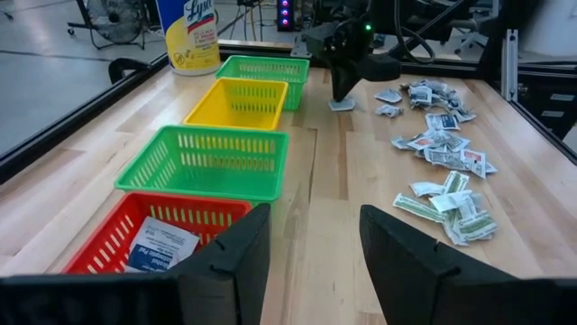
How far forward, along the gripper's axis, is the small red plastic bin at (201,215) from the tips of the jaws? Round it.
About 13 centimeters, forward only.

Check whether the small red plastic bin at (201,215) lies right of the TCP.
No.

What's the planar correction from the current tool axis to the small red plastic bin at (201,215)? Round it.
It's 9 centimeters to the left and 7 centimeters down.

